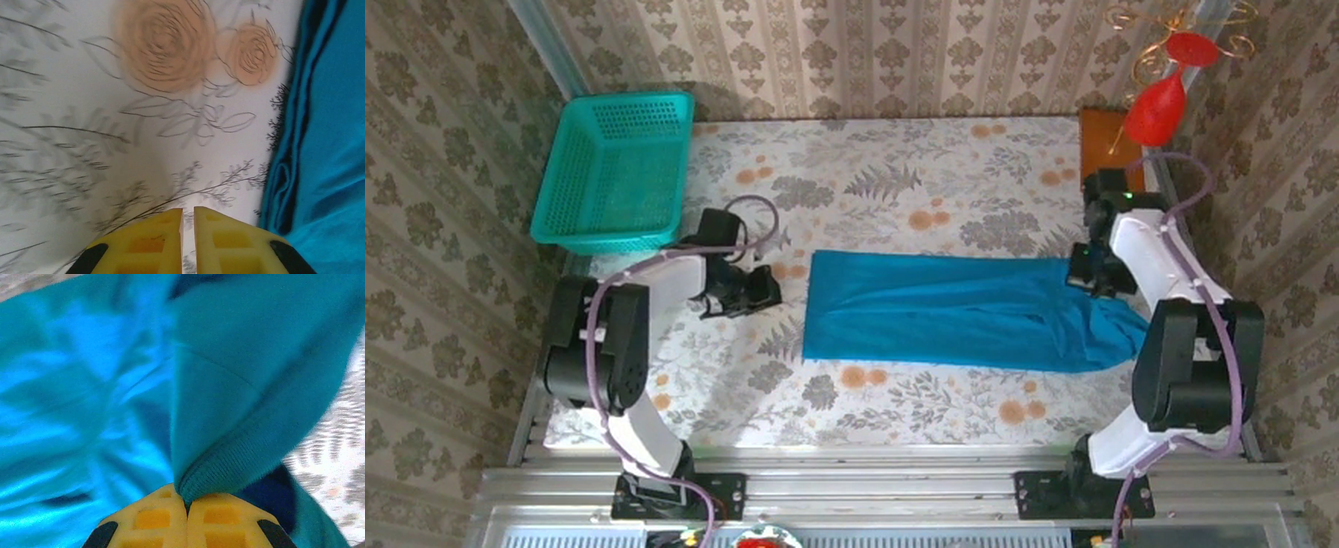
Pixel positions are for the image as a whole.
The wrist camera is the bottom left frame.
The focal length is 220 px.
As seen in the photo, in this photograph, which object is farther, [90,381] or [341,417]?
[341,417]

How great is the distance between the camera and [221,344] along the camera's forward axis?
0.155 m

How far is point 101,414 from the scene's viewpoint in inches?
6.39

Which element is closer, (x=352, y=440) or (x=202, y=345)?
(x=202, y=345)

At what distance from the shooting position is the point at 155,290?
143 mm

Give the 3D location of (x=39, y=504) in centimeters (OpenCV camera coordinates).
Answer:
(-11.3, 7.3, 17.2)

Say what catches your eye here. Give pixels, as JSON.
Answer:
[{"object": "t-shirt", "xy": [239, 387]}]

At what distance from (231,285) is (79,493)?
19.1cm

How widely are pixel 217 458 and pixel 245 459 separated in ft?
0.044

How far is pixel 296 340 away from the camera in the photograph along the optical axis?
163 mm

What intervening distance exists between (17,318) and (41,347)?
0.020 meters

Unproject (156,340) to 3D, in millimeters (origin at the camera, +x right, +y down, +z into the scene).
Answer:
(-19, -49, 154)

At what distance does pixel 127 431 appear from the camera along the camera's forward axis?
0.169 meters

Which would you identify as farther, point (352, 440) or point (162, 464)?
point (352, 440)

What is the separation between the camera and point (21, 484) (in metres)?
0.164

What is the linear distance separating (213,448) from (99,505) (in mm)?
140

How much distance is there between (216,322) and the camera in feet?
0.505

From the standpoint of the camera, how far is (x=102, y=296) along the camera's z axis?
0.138 metres
